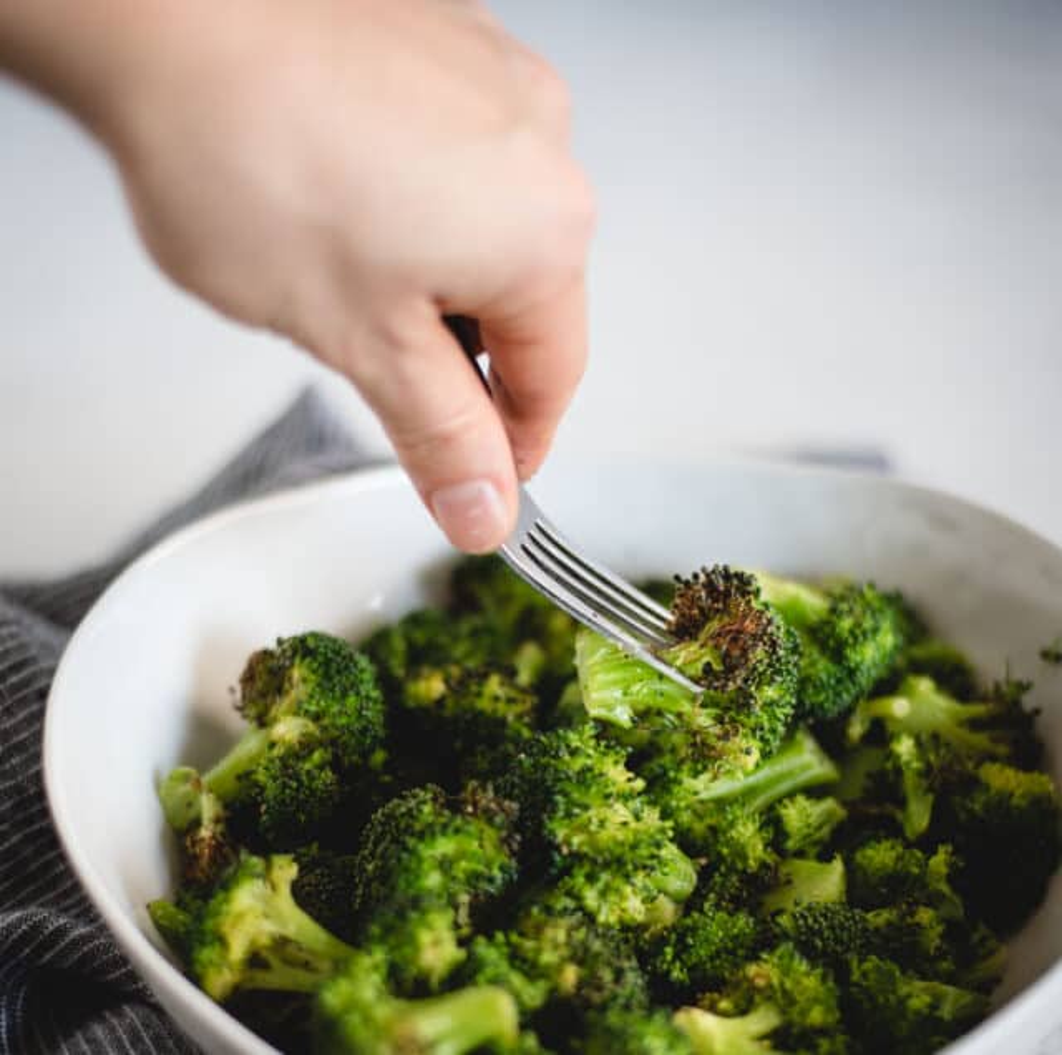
the broccoli stem at (777,775) depth (from camera)	0.488 m
depth reading for the charred broccoli floret at (284,752)	0.477 m
camera depth of the fork at (578,568)	0.483 m
the point at (123,826) observed depth	0.466 m
the point at (1031,564) camera distance	0.528 m
